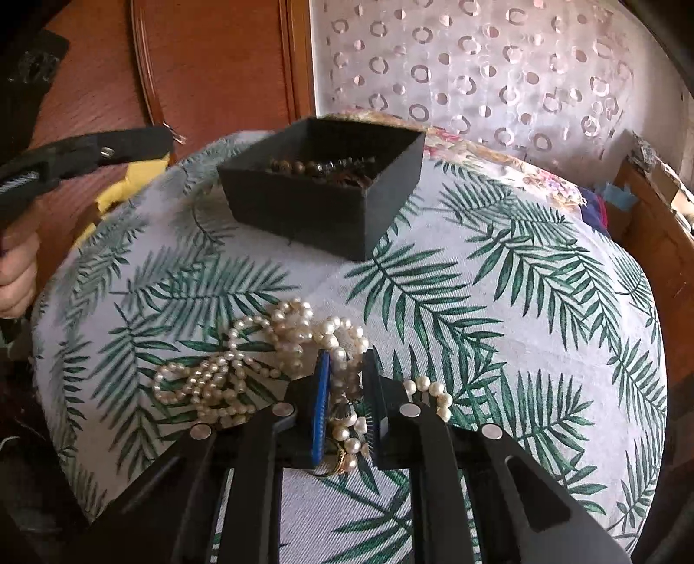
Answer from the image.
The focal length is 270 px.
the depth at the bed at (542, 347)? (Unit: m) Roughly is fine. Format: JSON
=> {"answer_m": 0.13}
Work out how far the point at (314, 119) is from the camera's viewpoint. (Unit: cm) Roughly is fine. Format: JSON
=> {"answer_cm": 23}
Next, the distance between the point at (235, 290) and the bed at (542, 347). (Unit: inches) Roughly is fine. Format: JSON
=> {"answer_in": 8}
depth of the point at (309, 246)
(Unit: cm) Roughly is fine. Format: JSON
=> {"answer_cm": 19}
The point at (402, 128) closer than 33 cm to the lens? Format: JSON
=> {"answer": true}
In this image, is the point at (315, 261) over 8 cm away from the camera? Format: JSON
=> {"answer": true}
